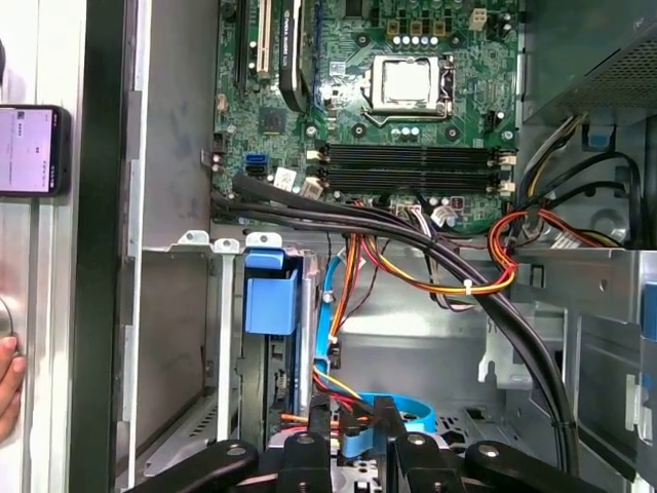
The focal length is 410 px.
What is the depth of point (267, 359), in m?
0.20
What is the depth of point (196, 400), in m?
0.32
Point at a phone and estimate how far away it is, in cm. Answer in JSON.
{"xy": [31, 149], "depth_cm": 35.1}
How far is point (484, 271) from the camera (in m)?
0.33
